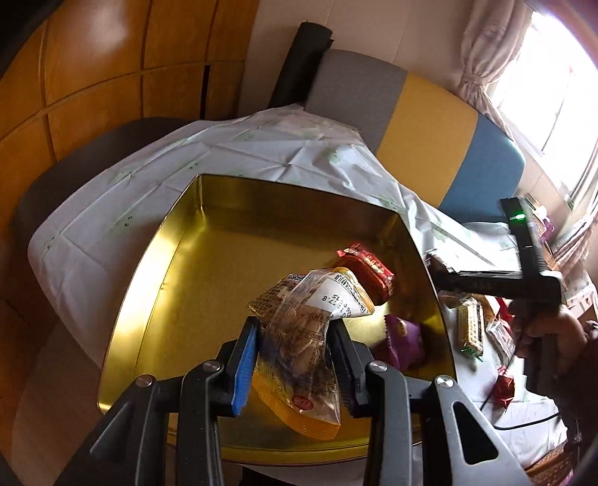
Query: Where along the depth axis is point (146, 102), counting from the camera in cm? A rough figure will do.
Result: It's roughly 57 cm from the lens.
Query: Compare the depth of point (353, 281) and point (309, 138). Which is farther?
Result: I think point (309, 138).
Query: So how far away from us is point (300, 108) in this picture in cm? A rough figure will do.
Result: Maybe 83 cm.
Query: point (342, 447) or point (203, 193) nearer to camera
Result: Point (342, 447).
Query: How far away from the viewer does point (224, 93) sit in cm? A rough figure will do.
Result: It's about 97 cm away.
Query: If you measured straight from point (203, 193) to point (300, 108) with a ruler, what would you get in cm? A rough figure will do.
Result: It comes to 81 cm.
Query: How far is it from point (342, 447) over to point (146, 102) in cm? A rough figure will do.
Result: 104 cm
